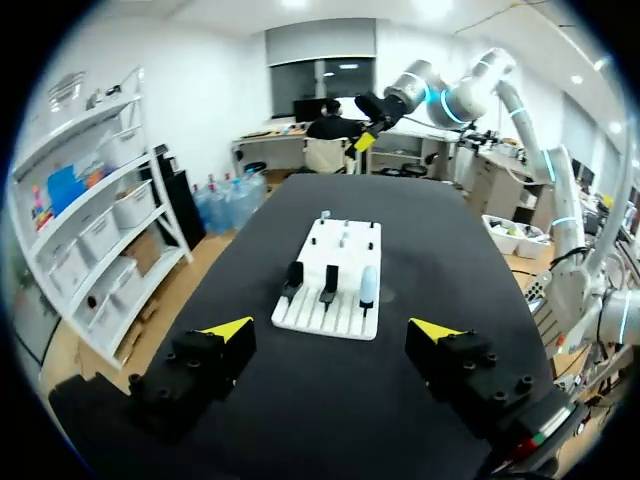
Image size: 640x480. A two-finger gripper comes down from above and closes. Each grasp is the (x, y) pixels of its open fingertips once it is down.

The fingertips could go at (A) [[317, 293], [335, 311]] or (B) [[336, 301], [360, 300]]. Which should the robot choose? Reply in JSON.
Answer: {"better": "A", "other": "finger_hits_object"}

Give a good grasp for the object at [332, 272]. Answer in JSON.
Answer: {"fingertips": [[317, 291], [342, 294]]}

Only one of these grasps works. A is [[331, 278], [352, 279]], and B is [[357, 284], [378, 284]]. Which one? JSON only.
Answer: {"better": "B", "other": "misses"}

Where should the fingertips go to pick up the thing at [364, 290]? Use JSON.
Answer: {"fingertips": [[352, 291], [381, 293]]}

